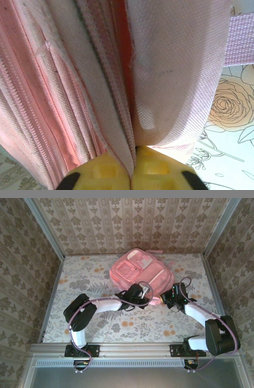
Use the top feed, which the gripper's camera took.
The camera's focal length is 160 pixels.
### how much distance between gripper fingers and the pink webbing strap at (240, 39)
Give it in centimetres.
9.3

